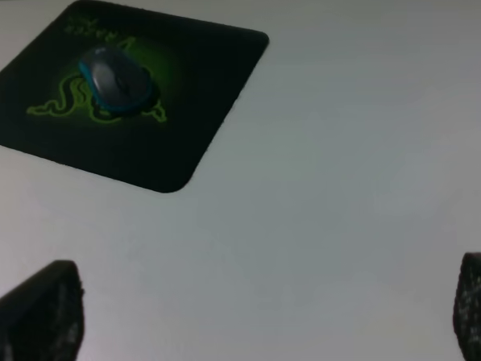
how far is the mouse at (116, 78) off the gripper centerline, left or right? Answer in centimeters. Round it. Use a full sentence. Measured sideways from the fingers, the position of the mouse at (116, 78) is 14 cm left.
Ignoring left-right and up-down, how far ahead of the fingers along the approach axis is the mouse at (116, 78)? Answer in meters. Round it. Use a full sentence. Ignoring sideways offset, the mouse at (116, 78) is ahead of the fingertips along the gripper's axis by 0.39 m.
